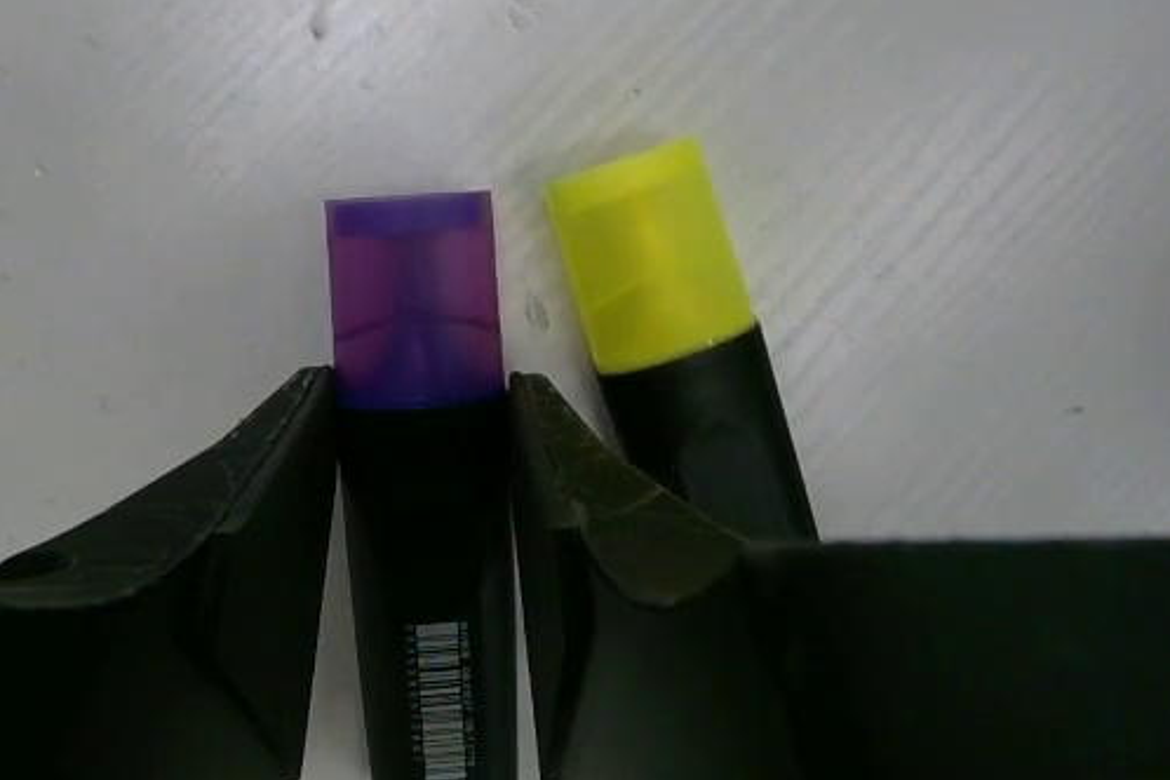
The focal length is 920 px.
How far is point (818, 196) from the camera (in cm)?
15.7
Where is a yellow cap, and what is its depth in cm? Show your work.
Pixel: (649, 259)
Opposite edges: (617, 159), (680, 356)
Span in pixels = sqrt((680 - 617)^2 + (356 - 159)^2) = 207 px
True span ≈ 3.2 cm
Depth = focal length * true span / span in pixels = 920 * 3.2 / 207 = 14.2 cm
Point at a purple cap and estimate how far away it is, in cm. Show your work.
Pixel: (409, 254)
Opposite edges: (409, 198), (421, 404)
Span in pixels = sqrt((421 - 409)^2 + (404 - 198)^2) = 206 px
True span ≈ 3.1 cm
Depth = focal length * true span / span in pixels = 920 * 3.1 / 206 = 13.8 cm
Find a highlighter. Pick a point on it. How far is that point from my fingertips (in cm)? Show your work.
Where the fingertips would meet: pixel (419, 390), depth ≈ 14.9 cm
Highlighter: pixel (675, 341), depth ≈ 14.1 cm
Ahead = object depth - fingertip depth = 14.1 - 14.9 = -0.8 cm
Right of the fingertips ≈ 4.0 cm
Down from the fingertips ≈ -0.8 cm
Straight-line distance = sqrt(ahead^2 + right^2 + down^2) = sqrt((-0.8)^2 + 4.0^2 + (-0.8)^2) = 4.2 cm
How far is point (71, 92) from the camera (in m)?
0.153
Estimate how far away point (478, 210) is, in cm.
14.2
